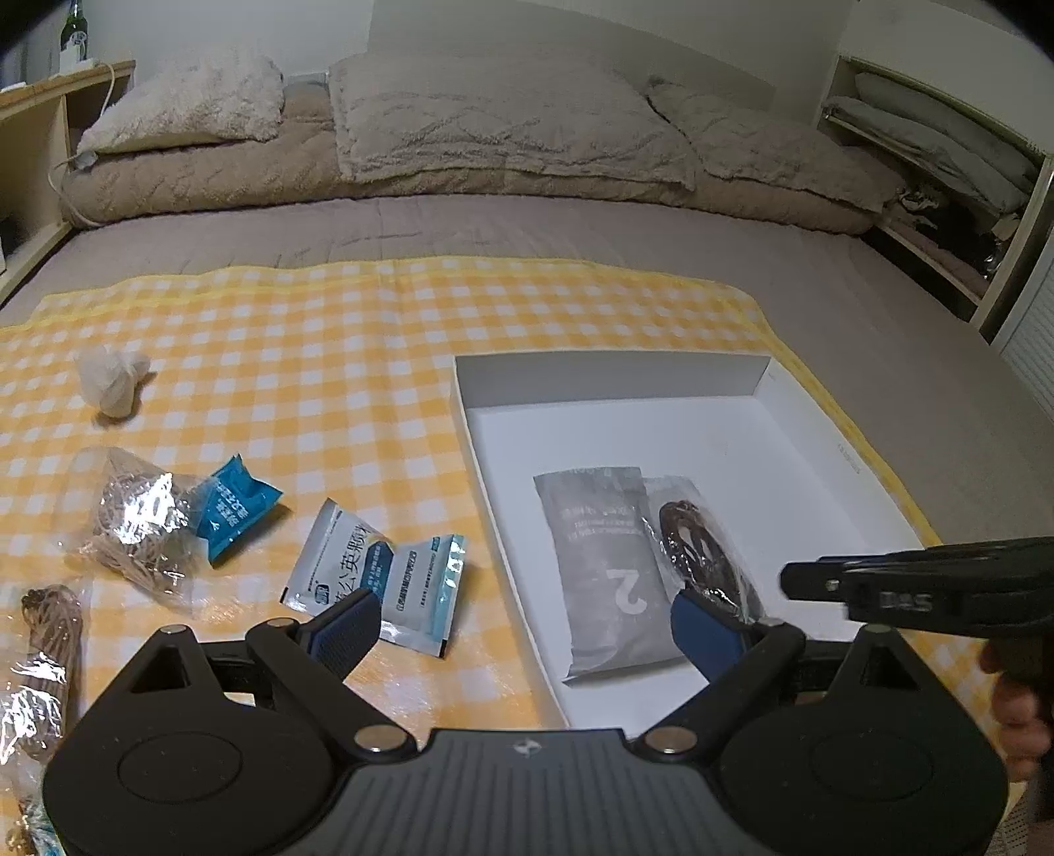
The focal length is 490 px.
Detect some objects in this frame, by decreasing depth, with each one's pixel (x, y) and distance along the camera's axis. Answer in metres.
- beige fluffy pillow: [730, 141]; 0.869 m
- beige fluffy pillow: [396, 115]; 0.646 m
- white open box: [785, 485]; 0.387 m
- clear bag of brown cord: [691, 548]; 0.304 m
- small blue packet: [237, 500]; 0.274 m
- gray plastic packet: [617, 605]; 0.260 m
- white and blue packet: [416, 585]; 0.254 m
- clear bag of brown cord: [118, 509]; 0.226 m

